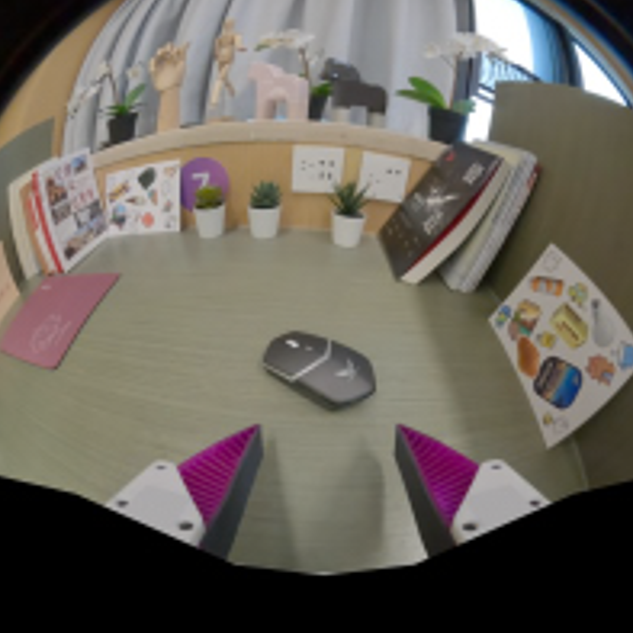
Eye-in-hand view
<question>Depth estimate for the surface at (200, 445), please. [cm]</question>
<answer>19.6</answer>
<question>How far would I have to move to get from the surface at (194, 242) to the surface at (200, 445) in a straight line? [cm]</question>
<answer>38.4</answer>
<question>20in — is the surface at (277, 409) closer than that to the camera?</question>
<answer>yes</answer>
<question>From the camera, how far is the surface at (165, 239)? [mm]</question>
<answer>481</answer>
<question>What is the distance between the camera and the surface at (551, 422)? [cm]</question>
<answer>19.8</answer>
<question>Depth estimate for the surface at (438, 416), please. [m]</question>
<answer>0.231</answer>
